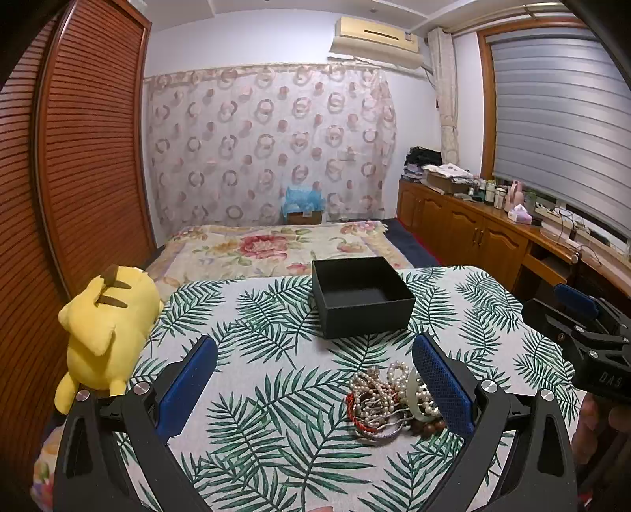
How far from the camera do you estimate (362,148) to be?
2031mm

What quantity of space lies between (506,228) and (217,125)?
230.0 cm

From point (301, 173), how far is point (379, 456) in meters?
2.187

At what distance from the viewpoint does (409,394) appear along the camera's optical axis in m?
0.205

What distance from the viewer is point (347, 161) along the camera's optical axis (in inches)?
81.92

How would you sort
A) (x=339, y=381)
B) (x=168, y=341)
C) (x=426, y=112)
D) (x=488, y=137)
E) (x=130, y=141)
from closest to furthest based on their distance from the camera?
(x=339, y=381) < (x=168, y=341) < (x=130, y=141) < (x=488, y=137) < (x=426, y=112)

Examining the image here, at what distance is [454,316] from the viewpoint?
1.171 feet

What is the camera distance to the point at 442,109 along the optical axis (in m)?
1.684

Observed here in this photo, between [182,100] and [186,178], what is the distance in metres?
0.755

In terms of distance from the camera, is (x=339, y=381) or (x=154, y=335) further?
(x=154, y=335)

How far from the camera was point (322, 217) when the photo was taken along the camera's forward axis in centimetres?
228.2

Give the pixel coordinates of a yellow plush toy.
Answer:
[103, 331]

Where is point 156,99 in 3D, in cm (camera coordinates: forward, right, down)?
(142.4, -142.6, -151.9)

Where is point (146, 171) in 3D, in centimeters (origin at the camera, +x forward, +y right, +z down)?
(168.6, -153.8, -88.5)

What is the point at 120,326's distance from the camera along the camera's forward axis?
1.445 feet

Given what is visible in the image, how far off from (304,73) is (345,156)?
2.949 ft

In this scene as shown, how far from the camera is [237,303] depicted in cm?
38.9

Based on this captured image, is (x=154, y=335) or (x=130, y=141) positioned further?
(x=130, y=141)
